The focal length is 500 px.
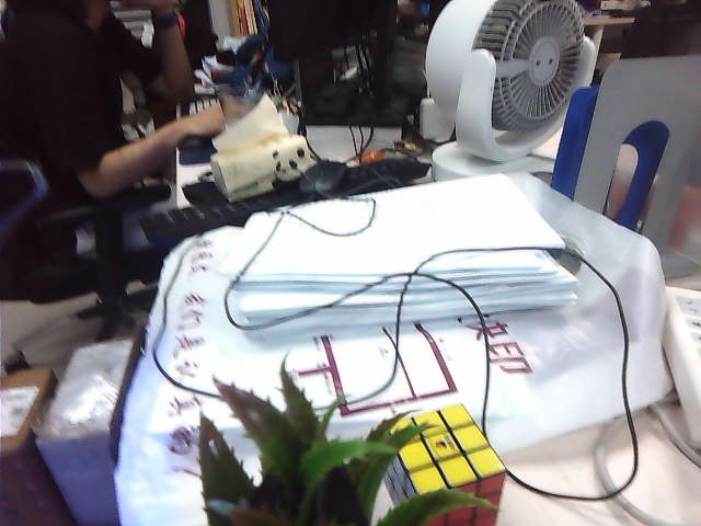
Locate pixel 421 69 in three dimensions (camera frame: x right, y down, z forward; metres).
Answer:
(0.161, -0.478, 1.247)

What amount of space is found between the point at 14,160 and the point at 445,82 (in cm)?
63.0

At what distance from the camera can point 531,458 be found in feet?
1.213

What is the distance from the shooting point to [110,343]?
1.188 meters

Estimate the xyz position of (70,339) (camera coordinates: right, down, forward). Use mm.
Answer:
(-840, 228, 1470)

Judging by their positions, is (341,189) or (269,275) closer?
(269,275)

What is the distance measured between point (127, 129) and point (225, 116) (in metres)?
0.557

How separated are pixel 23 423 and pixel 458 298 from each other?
91.7cm

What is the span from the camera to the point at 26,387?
3.402ft

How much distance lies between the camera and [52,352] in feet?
4.667

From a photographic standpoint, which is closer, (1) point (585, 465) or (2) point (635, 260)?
(1) point (585, 465)

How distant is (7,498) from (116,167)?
67.9cm

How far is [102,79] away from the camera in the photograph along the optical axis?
1142mm

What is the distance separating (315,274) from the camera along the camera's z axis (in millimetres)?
455

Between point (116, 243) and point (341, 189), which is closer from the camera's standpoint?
point (341, 189)

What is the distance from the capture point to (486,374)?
404mm

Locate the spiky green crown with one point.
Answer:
(308, 460)

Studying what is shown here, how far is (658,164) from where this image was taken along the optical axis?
57.1 cm
